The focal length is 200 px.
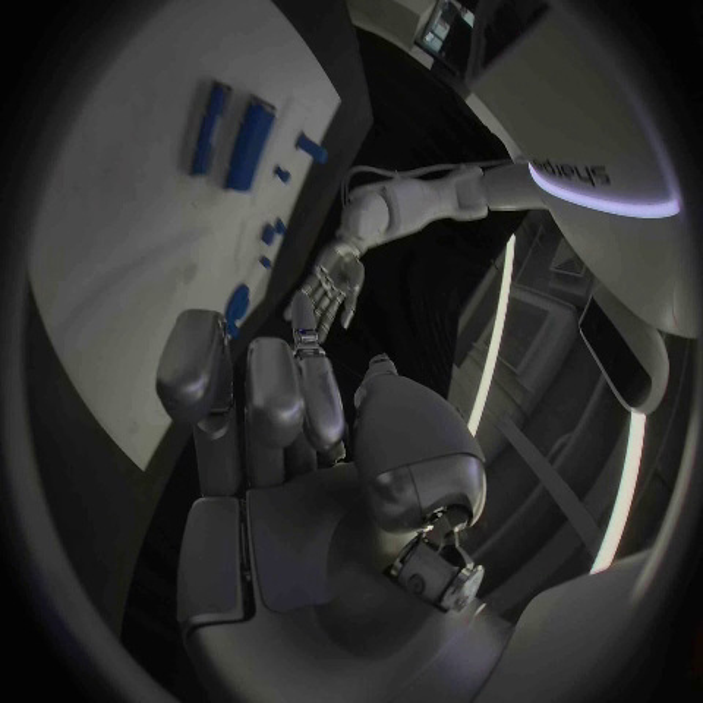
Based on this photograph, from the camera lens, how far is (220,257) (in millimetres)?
189

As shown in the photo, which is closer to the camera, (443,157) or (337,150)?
(337,150)

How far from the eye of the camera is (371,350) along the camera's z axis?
43.45 inches

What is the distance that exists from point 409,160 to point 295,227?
1.117 metres

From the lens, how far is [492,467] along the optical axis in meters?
1.744

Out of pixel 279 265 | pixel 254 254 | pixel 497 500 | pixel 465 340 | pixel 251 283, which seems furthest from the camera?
pixel 465 340

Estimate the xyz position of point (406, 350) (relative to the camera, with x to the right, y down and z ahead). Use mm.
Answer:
(373, 0, 1183)

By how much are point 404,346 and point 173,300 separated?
1163 mm

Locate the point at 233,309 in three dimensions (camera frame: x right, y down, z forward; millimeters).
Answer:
(-176, -52, 278)

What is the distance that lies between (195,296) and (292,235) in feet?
1.057

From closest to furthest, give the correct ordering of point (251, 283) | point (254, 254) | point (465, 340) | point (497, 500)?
point (254, 254), point (251, 283), point (497, 500), point (465, 340)

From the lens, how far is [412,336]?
1.178m

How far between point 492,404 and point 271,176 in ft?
8.624

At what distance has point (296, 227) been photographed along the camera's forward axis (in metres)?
0.432

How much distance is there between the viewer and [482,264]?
48.50 inches

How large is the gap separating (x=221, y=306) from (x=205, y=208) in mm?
145

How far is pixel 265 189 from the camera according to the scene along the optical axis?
0.204m

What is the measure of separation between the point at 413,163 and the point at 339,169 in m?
0.918

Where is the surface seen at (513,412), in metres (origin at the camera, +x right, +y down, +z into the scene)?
(1.892, 0.557, 1.716)

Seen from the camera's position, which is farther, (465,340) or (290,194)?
(465,340)

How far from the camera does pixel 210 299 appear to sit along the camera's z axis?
0.206m

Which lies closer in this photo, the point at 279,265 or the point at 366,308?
the point at 279,265

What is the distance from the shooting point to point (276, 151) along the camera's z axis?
17.1cm
